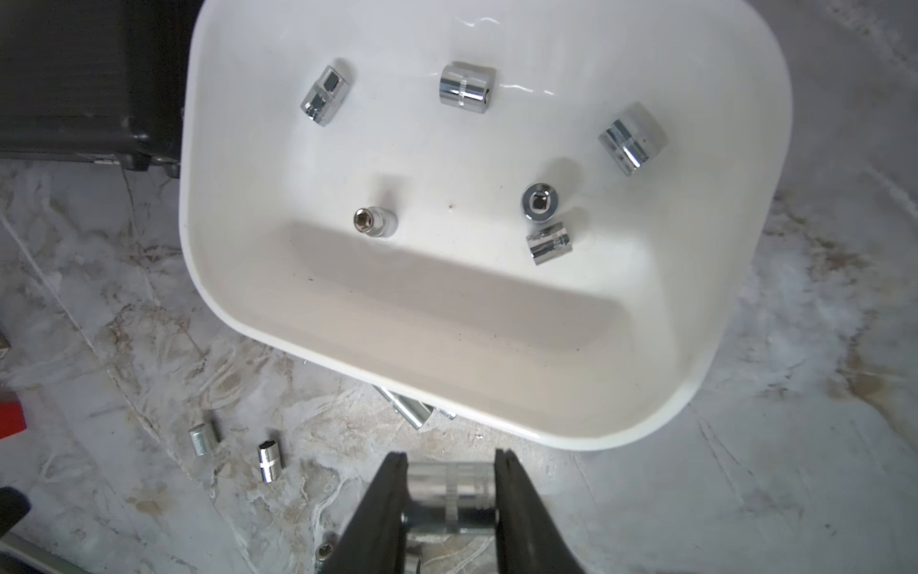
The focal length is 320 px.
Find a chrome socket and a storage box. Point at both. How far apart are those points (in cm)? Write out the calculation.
Chrome socket: pixel (449, 491), depth ≈ 8.4 cm
Storage box: pixel (447, 347), depth ≈ 18.5 cm
Offset in the image plane ≈ 1.7 cm
Depth offset = 18.5 − 8.4 = 10.1 cm
Distance = √(offset in the image plane² + depth offset²) = √(1.7² + 10.1²) = 10.2 cm
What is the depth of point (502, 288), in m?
0.193
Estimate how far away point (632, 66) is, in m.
0.142
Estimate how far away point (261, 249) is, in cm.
20.0
